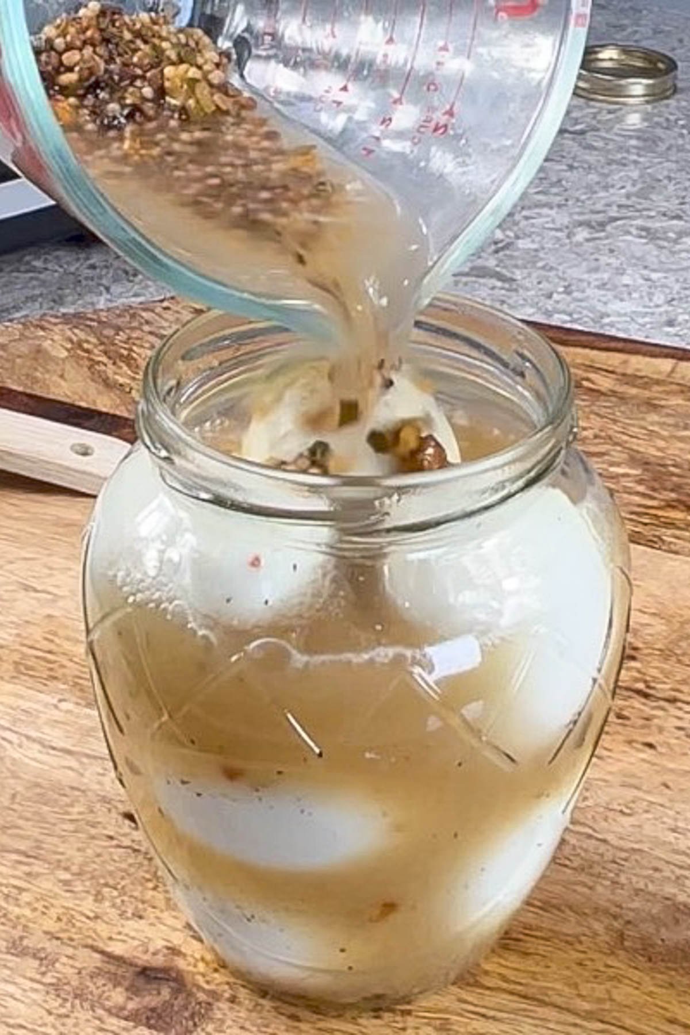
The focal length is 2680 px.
Q: Would you say the peeled egg white @ (517, 610) lies more than 9 inches from where the camera is? (Y/N)
A: Y.
Q: camera to the jar mouth distance pls
I need it in inches. Reply in plain English.
A: The camera's distance to the jar mouth comes out to 24 inches.
Q: How far is the glass jar from me, looking through this camera (inches)? Reply in plain English.
A: The distance from the camera to the glass jar is 22 inches.
Q: Estimate the distance that separates the jar mouth @ (429, 348) and the peeled egg white @ (517, 610). I need it in inches. Reply in plain English.
A: The segment joining the jar mouth @ (429, 348) and the peeled egg white @ (517, 610) has a length of 3 inches.
Q: How far does the camera sit from the point at (242, 290) (inches)? Reply in plain English.
A: The point at (242, 290) has a depth from the camera of 22 inches.
Q: How far off is the point at (452, 22) from whoever took this picture (inches)? Reply in plain English.
A: The depth of the point at (452, 22) is 24 inches.
